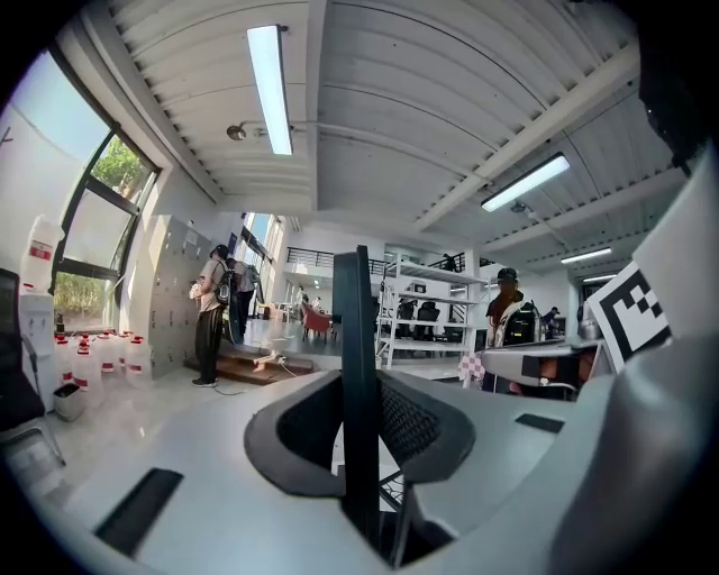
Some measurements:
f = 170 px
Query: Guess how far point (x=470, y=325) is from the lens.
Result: 249.1cm.
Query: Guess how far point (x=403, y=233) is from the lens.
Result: 298.4cm.
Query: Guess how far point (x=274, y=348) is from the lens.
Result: 254.8cm.
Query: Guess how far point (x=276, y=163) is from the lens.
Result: 183.4cm.
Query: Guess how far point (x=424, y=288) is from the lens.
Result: 263.3cm.
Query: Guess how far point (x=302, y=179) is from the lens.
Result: 217.0cm.
